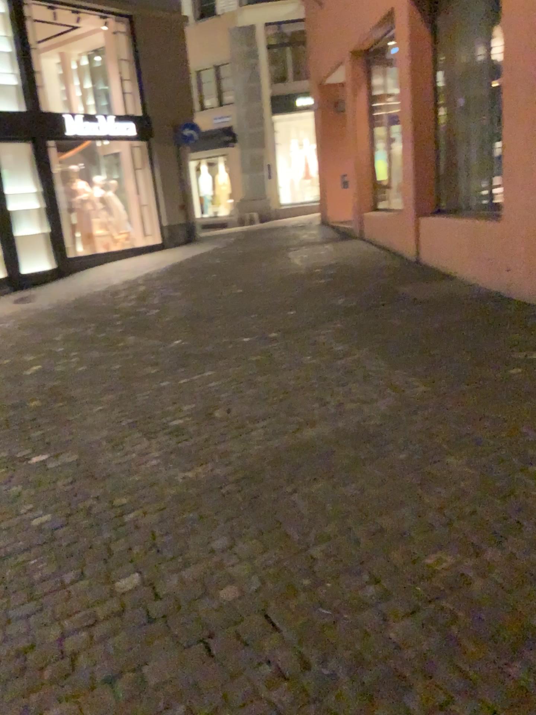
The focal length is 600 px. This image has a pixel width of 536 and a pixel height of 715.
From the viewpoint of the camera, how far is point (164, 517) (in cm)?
270

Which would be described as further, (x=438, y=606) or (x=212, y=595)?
(x=212, y=595)

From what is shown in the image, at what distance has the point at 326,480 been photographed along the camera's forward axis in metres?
2.76

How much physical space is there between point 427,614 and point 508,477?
899 millimetres

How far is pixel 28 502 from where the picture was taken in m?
3.10

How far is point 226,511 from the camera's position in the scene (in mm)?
2650

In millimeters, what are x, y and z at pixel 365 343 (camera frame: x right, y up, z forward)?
(782, 48, 4715)

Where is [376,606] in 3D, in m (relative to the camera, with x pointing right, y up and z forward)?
(0.35, -0.82, 1.91)

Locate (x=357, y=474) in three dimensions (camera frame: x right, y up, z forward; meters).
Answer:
(0.42, -0.58, 2.76)

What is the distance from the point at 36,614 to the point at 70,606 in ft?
0.40

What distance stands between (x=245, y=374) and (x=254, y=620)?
8.70 ft

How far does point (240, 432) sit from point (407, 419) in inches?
37.6

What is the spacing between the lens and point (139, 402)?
4352 millimetres

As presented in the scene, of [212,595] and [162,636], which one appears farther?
[212,595]

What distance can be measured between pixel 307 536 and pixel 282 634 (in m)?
0.52

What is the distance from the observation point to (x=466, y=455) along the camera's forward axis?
2.76 metres

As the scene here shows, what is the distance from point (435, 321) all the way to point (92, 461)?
9.82ft

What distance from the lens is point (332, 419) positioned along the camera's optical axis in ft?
11.3

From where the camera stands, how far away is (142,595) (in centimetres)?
218

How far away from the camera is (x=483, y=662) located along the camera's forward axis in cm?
163
